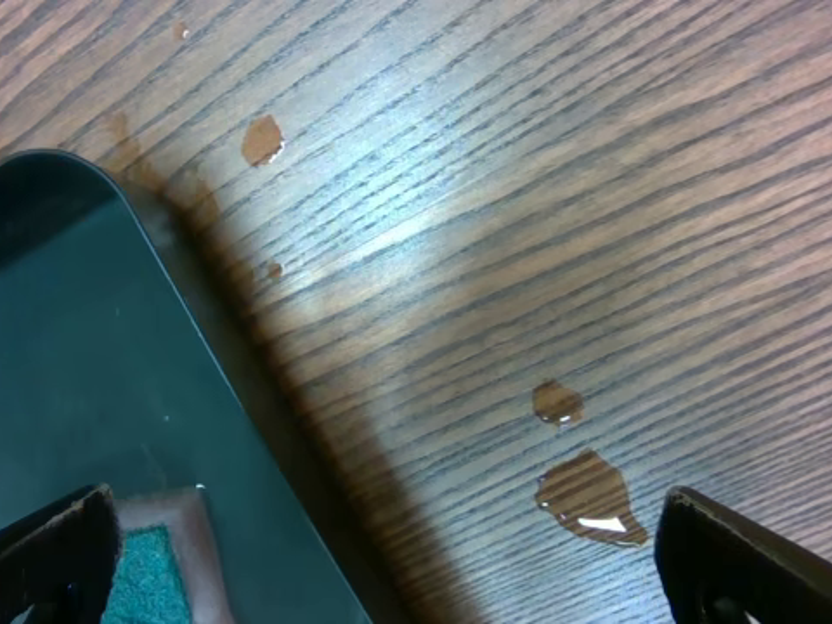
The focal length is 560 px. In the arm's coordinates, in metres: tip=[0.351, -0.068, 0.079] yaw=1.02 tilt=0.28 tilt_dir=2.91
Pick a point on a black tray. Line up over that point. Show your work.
Black tray: pixel (49, 371)
Going straight down, the gripper lands at: (410, 377)
Offset right in the image ≈ -0.122 m
Offset up in the image ≈ -0.002 m
Image right, in the arm's axes = (cos(yaw), sin(yaw)) = (cos(1.02), sin(1.02)) = (0.523, 0.852)
Image up, in the arm's axes = (-sin(yaw), cos(yaw)) = (-0.852, 0.523)
Move = offset right · image right + offset up · image up = -0.122 · (0.523, 0.852) + (-0.002) · (-0.852, 0.523) = (-0.062, -0.105) m
New position = tip + move = (0.351, -0.068) + (-0.062, -0.105) = (0.289, -0.173) m
Length of the move = √((-0.062)² + (-0.105)²) = 0.122 m
Already lined up (within 0.02 m)? 0.122 ≥ 0.02, so no
